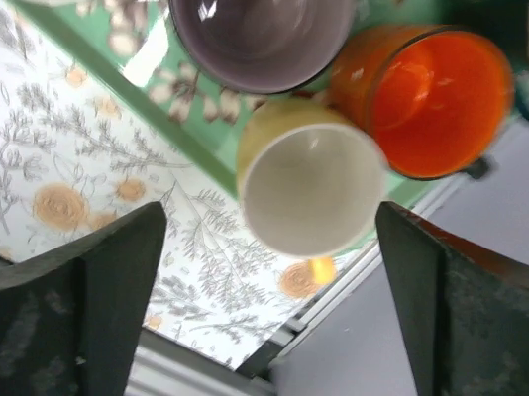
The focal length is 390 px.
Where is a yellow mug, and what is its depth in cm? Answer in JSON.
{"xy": [311, 172], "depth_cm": 27.6}
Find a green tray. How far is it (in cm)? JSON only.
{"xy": [80, 27], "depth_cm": 25.2}
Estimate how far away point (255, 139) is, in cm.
22.4
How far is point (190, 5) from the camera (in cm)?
18.8
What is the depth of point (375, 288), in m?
0.397
